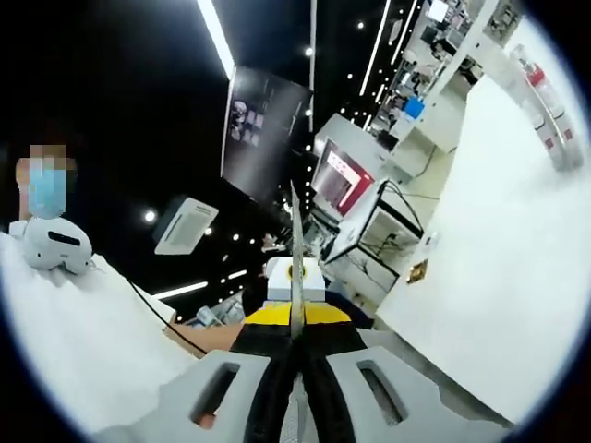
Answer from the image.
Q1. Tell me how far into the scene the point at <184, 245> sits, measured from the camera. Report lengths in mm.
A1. 2635 millimeters.

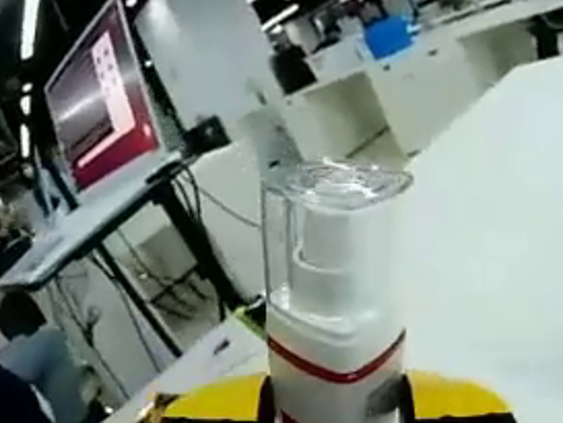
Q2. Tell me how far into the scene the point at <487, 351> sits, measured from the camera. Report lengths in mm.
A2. 258 millimeters.

